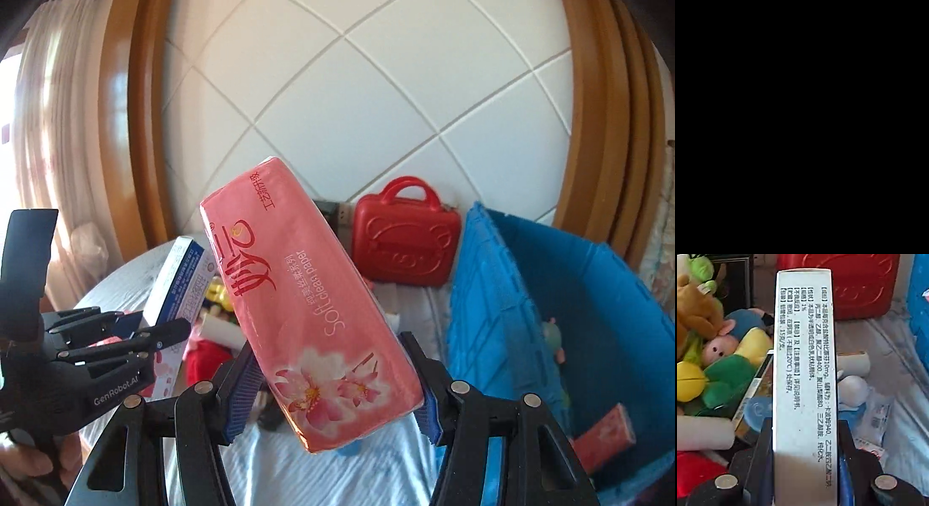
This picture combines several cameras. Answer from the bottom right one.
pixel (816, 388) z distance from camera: 9.9cm.
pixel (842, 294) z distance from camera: 65.3cm.
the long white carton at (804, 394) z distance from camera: 9.9cm.
